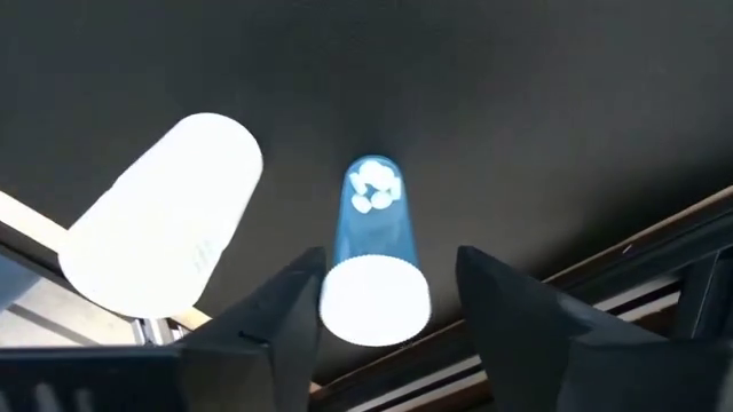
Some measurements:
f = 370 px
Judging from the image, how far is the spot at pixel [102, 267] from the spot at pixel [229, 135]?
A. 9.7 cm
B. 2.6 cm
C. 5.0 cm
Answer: C
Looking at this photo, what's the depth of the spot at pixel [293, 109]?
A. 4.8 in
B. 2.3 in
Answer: A
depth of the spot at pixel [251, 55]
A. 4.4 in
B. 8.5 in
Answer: A
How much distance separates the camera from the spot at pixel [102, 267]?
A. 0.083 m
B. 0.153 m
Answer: A
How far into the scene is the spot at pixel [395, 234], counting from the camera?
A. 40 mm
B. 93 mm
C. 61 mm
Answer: B
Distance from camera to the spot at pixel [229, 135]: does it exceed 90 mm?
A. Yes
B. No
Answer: A
